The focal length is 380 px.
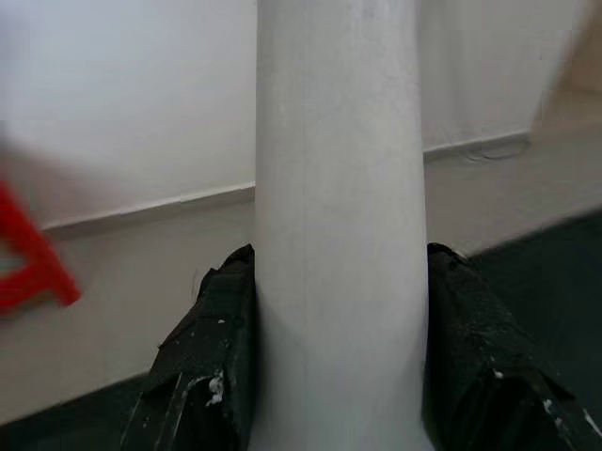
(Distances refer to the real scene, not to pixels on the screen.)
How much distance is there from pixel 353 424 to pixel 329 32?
7.1 centimetres

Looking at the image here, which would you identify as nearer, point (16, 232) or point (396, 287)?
point (396, 287)

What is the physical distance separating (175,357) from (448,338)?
47 mm

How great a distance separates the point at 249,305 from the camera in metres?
0.072

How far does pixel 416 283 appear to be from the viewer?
71 mm

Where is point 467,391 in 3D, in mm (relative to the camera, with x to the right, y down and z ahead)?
(27, 27, 60)

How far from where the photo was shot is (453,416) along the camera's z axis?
0.063 meters

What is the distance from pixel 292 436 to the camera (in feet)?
0.228

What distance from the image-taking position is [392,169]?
0.070 m

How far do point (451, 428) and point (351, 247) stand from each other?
0.115ft

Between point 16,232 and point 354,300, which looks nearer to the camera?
point 354,300

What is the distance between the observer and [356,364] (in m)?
0.068

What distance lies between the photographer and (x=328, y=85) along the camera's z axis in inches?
2.69

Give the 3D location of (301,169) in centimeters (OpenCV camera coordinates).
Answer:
(0.0, -0.9, 7.0)

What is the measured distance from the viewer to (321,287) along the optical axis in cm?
6.8
